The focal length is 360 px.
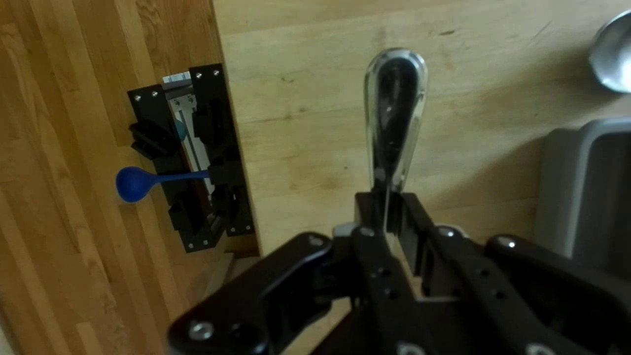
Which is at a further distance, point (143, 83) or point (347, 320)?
point (143, 83)

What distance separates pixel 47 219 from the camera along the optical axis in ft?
3.85

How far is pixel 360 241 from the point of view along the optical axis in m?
0.12

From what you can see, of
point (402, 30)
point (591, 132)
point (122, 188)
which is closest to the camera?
point (591, 132)

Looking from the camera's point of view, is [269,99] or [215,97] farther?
[215,97]

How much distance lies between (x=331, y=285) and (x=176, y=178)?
2.606ft

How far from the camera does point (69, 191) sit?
3.762 ft

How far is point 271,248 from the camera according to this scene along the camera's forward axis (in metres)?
0.23

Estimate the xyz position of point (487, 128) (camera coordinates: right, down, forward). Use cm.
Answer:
(9.9, -3.0, 21.2)

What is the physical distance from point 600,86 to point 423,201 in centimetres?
11.8

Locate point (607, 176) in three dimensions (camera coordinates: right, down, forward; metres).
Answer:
(0.177, -0.002, 0.222)

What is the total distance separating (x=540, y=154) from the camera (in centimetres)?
21.8

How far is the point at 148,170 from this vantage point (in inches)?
43.50

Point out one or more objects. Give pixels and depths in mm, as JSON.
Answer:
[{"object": "wooden countertop", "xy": [305, 109], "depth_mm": 206}, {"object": "grey tray", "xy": [562, 196], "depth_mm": 187}, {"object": "floor", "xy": [74, 222], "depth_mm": 1178}, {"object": "blue ladle", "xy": [134, 184], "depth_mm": 829}, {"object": "shiny metal utensil", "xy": [396, 109], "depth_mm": 146}, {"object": "spoon", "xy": [614, 53], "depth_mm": 181}]

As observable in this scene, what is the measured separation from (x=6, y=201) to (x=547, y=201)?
147.1 centimetres

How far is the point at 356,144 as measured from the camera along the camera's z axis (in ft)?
0.70

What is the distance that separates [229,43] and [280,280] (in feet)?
0.47

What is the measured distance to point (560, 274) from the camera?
10.3 cm
